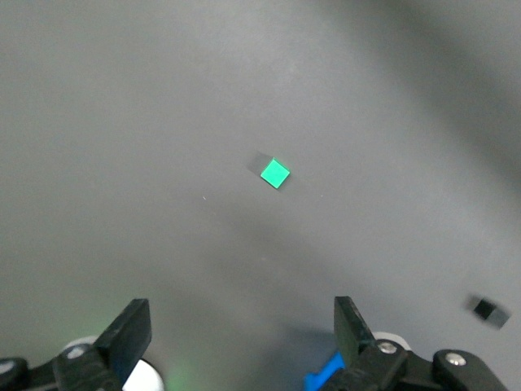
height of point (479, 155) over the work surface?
0.0 centimetres.
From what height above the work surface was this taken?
55.0 centimetres.
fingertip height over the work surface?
40.7 centimetres.
